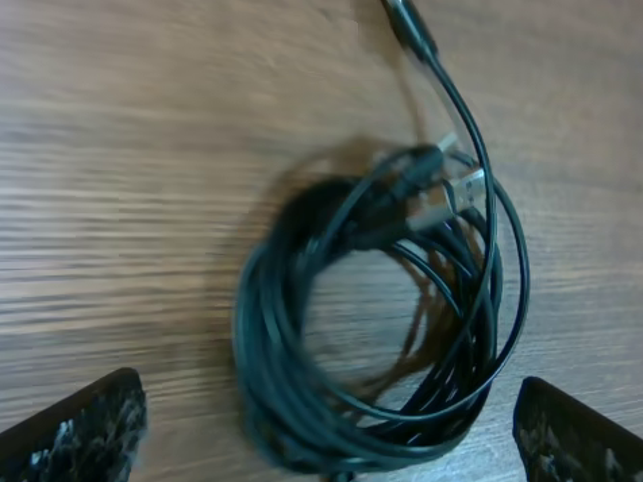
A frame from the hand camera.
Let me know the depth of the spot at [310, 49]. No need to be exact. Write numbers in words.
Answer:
Fifteen centimetres
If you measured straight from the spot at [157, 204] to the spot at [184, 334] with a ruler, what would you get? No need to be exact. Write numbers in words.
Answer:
Four centimetres
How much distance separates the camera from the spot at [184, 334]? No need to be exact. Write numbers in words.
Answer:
Fourteen centimetres
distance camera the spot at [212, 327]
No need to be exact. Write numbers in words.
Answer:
Fourteen centimetres
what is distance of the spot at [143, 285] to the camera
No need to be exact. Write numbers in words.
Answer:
Thirteen centimetres
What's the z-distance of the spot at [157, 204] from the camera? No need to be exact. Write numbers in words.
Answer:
Thirteen centimetres
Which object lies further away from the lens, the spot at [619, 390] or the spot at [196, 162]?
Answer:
The spot at [619, 390]
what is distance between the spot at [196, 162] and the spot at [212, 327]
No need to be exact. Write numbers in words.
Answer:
Five centimetres
